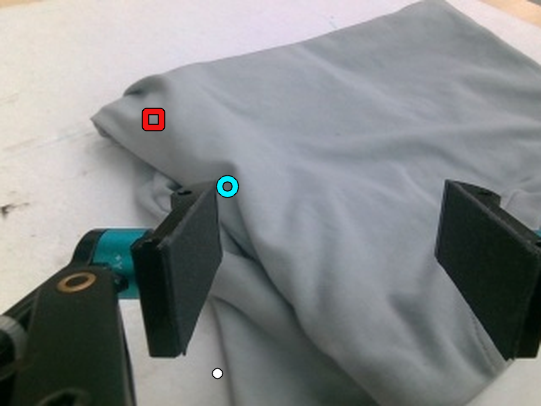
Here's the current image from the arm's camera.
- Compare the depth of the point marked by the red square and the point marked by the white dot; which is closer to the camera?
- the point marked by the white dot
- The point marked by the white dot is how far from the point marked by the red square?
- 13.0 centimetres
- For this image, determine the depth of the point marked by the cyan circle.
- 17.9 centimetres
